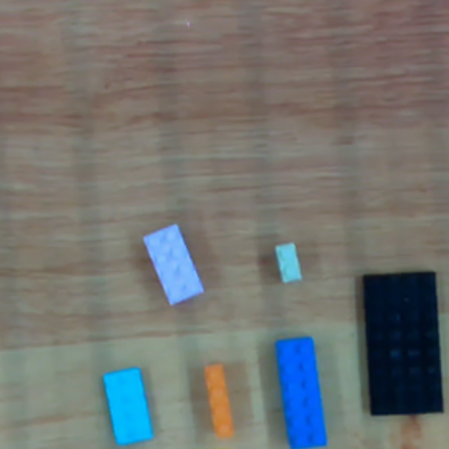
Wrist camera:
Width of the black plate greater than 0.02 meters? Yes or no?
Yes.
What is the maximum extent of the black plate? (in metres) Digits only.
0.063
Depth reading at the black plate? (in metres) Digits only.
0.322
